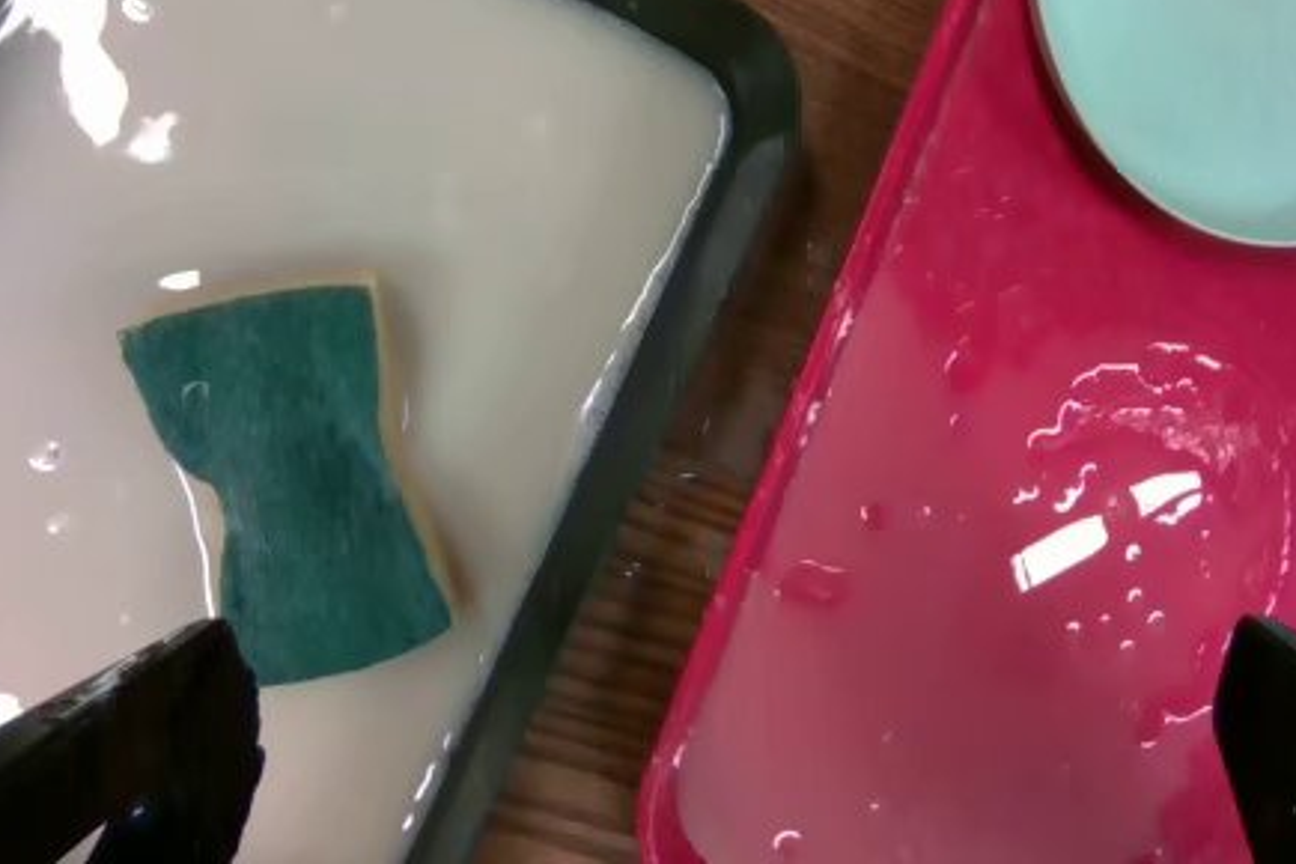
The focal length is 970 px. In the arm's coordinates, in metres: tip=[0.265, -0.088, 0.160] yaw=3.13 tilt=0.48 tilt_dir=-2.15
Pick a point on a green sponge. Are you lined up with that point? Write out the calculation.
Green sponge: pixel (296, 484)
Going straight down, the gripper lands at: (562, 418)
Error right in the image ≈ -0.065 m
Error up in the image ≈ -0.013 m
Image right, in the arm's axes = (cos(yaw), sin(yaw)) = (cos(3.13), sin(3.13)) = (-1.000, 0.012)
Image up, in the arm's axes = (-sin(yaw), cos(yaw)) = (-0.012, -1.000)
Move = error right × image right + error up × image up = -0.065 × (-1.000, 0.012) + (-0.013) × (-0.012, -1.000) = (0.065, 0.012) m
Target = tip + move = (0.265, -0.088) + (0.065, 0.012) = (0.330, -0.076) m
Length of the move = √(0.065² + 0.012²) = 0.066 m
Lined up (within 0.02 m)? 0.066 ≥ 0.02, so no
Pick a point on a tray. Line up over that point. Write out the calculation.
Tray: pixel (1094, 540)
Going straight down, the gripper lands at: (562, 418)
Error right in the image ≈ 0.168 m
Error up in the image ≈ -0.044 m
Image right, in the arm's axes = (cos(yaw), sin(yaw)) = (cos(3.13), sin(3.13)) = (-1.000, 0.012)
Image up, in the arm's axes = (-sin(yaw), cos(yaw)) = (-0.012, -1.000)
Move = error right × image right + error up × image up = 0.168 × (-1.000, 0.012) + (-0.044) × (-0.012, -1.000) = (-0.167, 0.046) m
Target = tip + move = (0.265, -0.088) + (-0.167, 0.046) = (0.098, -0.042) m
Length of the move = √((-0.167)² + 0.046²) = 0.173 m
Lined up before the move (within 0.02 m)? 0.173 ≥ 0.02, so no
